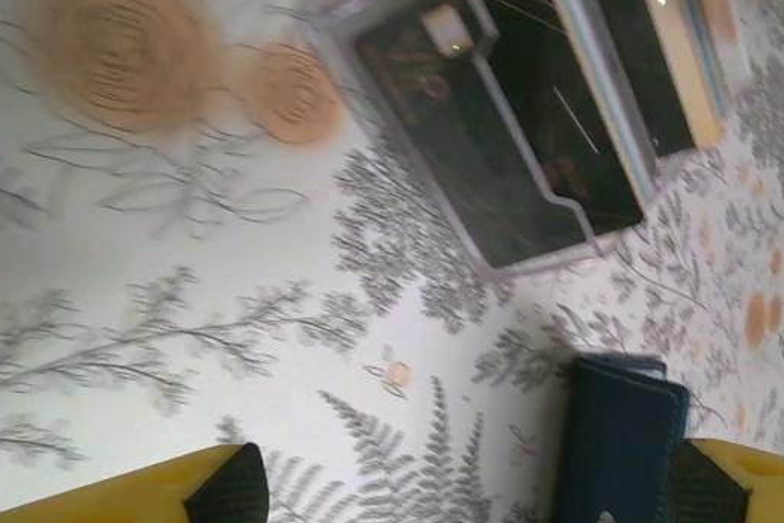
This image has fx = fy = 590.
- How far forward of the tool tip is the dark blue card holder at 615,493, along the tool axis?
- 7.5cm
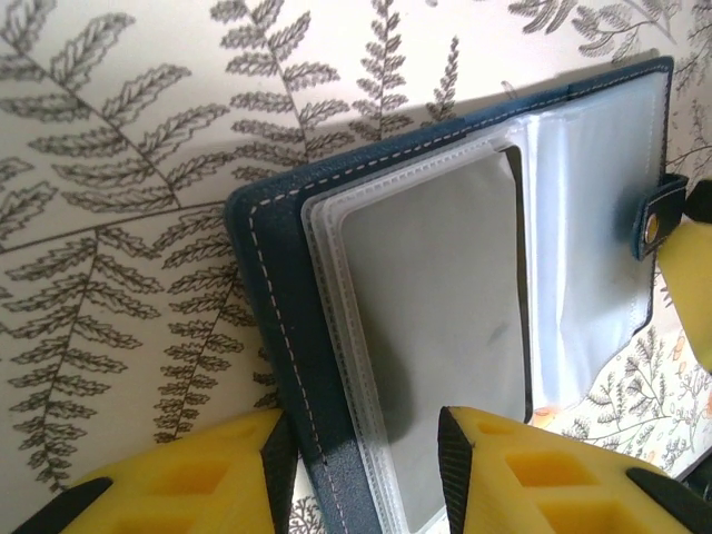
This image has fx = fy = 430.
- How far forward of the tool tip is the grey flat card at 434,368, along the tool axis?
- 1.3cm
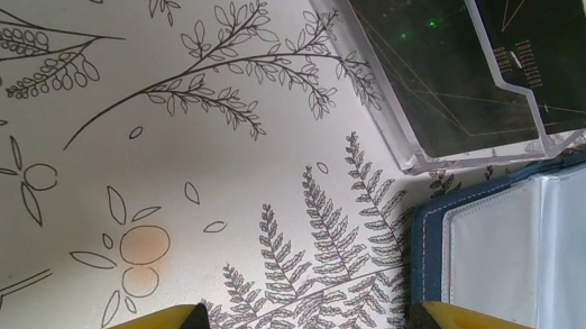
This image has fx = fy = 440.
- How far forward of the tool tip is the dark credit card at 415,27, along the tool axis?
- 5.6cm
